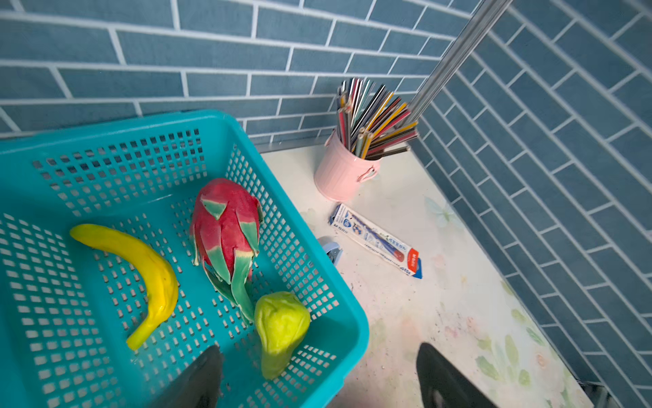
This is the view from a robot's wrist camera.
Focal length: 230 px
If I want to set a napkin beside the green fruit at x=282, y=316 on the side away from the yellow banana, which side of the green fruit at x=282, y=316 is that in the image, right or left?
Answer: Right.
After rotating the image 180 degrees, does the yellow banana appear to the left of the dragon fruit at x=227, y=216?
Answer: No.
If this photo were printed as a transparency, would the teal basket at x=121, y=174 appear on the left or right when viewed face-up?
Answer: Left.
Pushing the teal basket at x=121, y=174 leftward: does that bring it nearer the image centre?
Answer: No.
To get the dragon fruit at x=227, y=216 out of the picture by the longest sideways route, do I slide it left or right?
Answer: Right.
